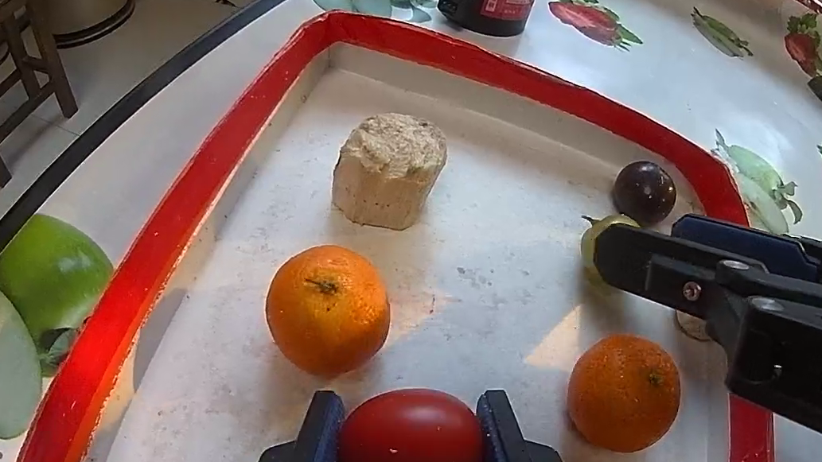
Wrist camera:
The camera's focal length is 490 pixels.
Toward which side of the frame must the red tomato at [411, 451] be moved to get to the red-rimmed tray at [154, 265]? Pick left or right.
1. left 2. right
1
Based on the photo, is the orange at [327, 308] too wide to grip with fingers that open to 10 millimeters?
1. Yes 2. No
1
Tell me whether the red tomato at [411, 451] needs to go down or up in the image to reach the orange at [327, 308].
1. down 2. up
2
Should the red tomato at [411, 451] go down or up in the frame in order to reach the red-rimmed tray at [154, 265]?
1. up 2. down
1
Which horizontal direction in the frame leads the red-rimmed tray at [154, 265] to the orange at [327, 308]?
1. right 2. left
1
